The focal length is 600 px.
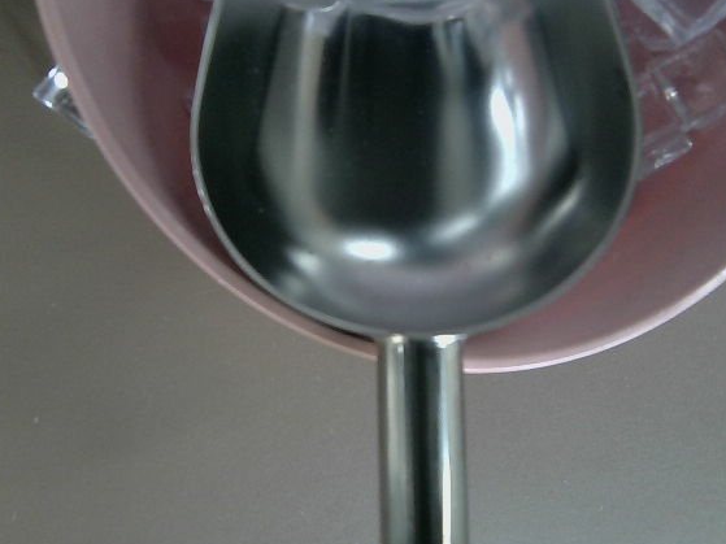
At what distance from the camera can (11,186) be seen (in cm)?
20.5

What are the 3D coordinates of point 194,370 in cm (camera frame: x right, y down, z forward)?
(-6.3, 3.7, 22.6)

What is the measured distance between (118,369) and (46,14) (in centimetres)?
13.4

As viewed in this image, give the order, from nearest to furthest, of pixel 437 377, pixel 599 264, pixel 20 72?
pixel 437 377 → pixel 599 264 → pixel 20 72

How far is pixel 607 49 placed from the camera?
14.5 centimetres

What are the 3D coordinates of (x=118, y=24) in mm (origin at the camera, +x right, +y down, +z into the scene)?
(-60, -61, 145)

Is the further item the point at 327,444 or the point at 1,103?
the point at 327,444

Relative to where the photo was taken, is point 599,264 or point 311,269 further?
point 599,264

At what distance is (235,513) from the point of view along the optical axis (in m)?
0.238

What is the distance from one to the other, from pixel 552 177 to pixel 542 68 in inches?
1.15

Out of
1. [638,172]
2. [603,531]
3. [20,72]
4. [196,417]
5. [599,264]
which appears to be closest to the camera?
[638,172]

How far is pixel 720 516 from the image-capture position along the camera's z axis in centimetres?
28.1

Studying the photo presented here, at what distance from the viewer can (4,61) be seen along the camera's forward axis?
0.651ft

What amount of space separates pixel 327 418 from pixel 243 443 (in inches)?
1.33

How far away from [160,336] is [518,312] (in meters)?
0.142

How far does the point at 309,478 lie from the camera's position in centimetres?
24.1

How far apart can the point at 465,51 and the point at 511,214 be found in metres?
0.045

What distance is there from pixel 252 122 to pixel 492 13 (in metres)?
0.067

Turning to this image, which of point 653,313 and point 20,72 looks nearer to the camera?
point 653,313

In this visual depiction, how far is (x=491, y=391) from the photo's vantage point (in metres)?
0.249

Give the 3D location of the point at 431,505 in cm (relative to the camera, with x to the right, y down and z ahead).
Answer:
(1.2, 4.2, 10.9)

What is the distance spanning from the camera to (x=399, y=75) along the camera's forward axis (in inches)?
5.93

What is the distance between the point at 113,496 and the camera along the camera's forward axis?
0.228 metres
